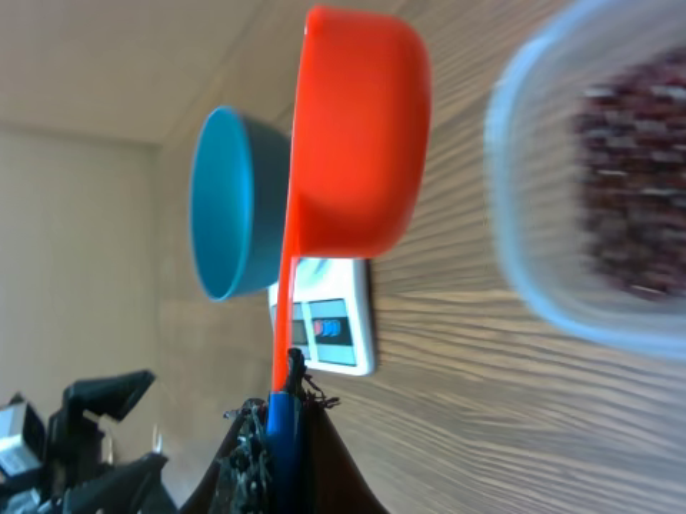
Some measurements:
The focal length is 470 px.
Can you tell how far the point at column 199, row 354 is from the camera? Say it as you would aloud.

seven hundred eighty-nine millimetres

The scoop at column 358, row 130 and the point at column 312, row 371: which of them is farther from the lens?

the point at column 312, row 371

camera to the bowl at column 222, row 202 distance pls
Say it as you would aloud.

four hundred sixty-seven millimetres

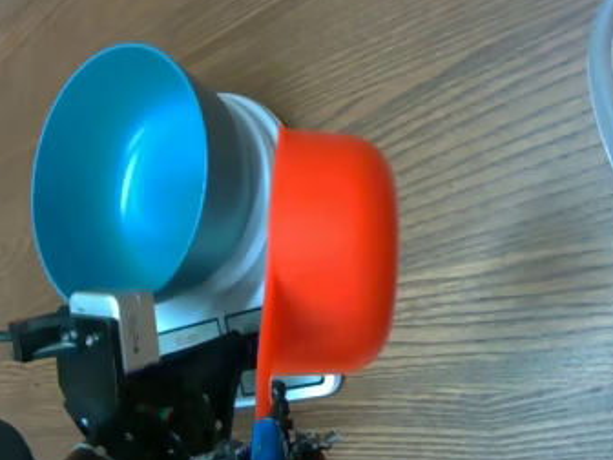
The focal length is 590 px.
Can you tell how far the point at column 404, row 349 is from the camera? Say it as you would aloud.

three hundred fifty millimetres

The point at column 39, row 99 and the point at column 604, row 314: which of them is farther from the lens?

the point at column 39, row 99

camera to the point at column 497, row 134 distance pls
Say it as you would aloud.

three hundred thirty-three millimetres

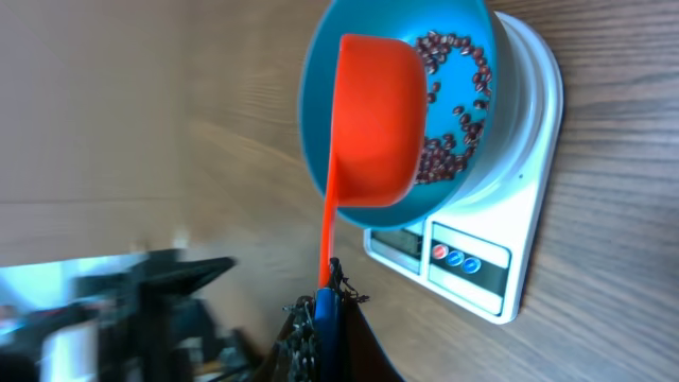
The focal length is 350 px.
Can you tell how far the scoop at column 369, row 121 is from the camera? Say it as you would aloud.

one hundred one millimetres

The point at column 561, row 148 and the point at column 644, row 212: which of them is farther from the lens?

the point at column 561, row 148

camera to the point at column 593, row 33 distance pls
Say it as you would aloud.

two hundred ten millimetres

